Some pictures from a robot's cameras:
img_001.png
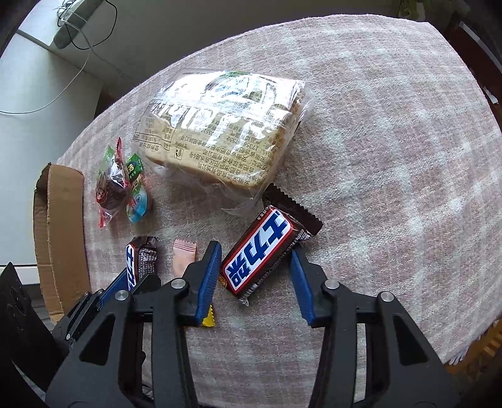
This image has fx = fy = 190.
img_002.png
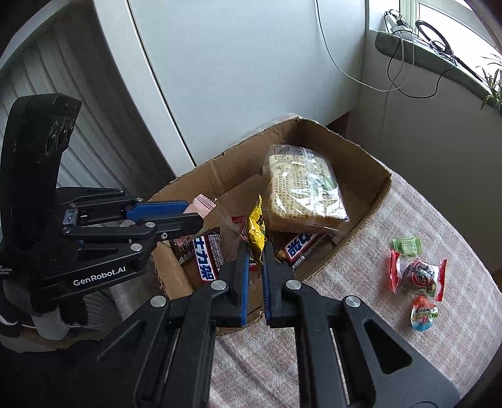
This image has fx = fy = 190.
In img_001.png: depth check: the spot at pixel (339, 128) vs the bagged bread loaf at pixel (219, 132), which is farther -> The spot at pixel (339, 128)
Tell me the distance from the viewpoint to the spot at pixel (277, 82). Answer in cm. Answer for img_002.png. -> Approx. 33.2 cm
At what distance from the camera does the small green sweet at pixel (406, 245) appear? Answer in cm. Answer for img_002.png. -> Approx. 18.4 cm
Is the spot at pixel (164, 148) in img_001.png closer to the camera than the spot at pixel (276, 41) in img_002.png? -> Yes
